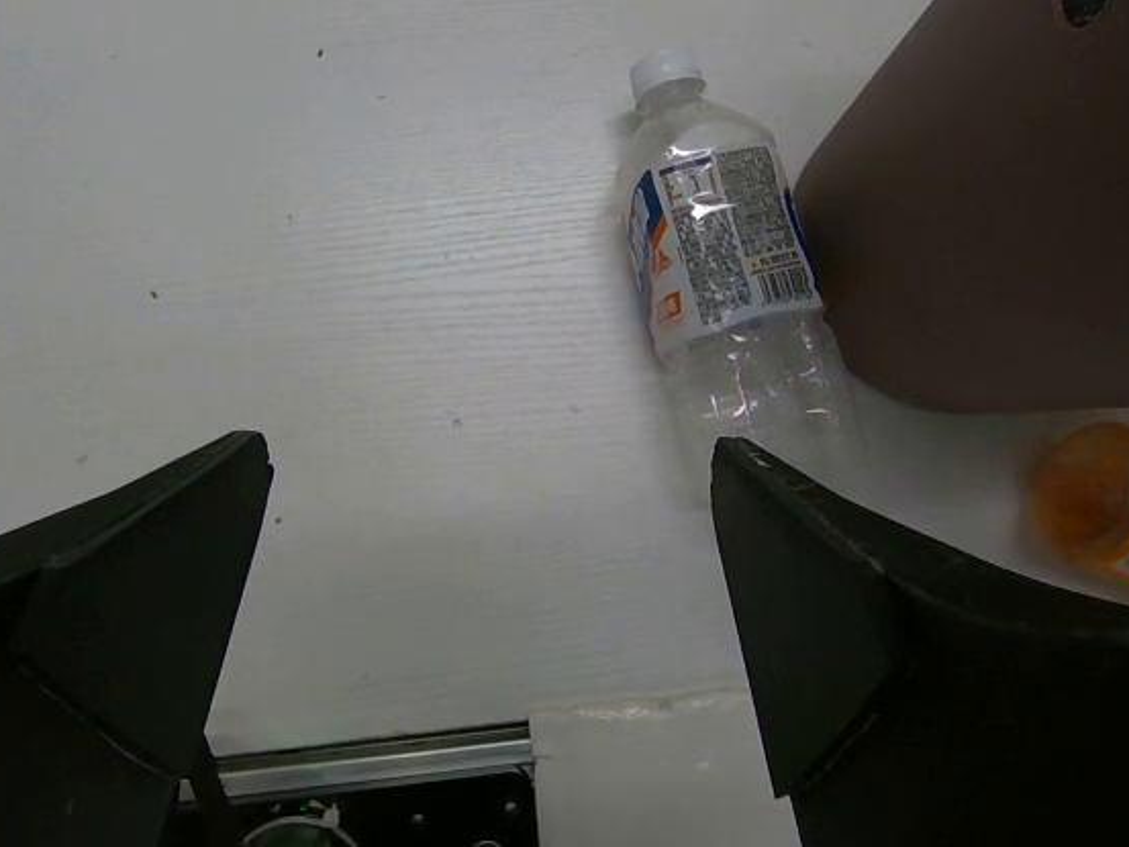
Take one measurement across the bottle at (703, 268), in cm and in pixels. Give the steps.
Actual size ~ 7.0 cm
Opposite edges: (638, 288), (803, 240)
Size in pixels = sqrt((803 - 638)**2 + (288 - 240)**2) = 172 px
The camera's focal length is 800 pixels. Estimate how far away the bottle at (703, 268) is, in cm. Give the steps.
Depth = focal length * actual size / size in pixels = 800 * 7.0 / 172 = 32.6 cm
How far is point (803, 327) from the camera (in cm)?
31.9
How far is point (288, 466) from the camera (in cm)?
36.3
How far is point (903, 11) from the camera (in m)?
0.402
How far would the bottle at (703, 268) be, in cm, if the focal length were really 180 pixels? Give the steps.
Depth = focal length * actual size / size in pixels = 180 * 7.0 / 172 = 7.3 cm
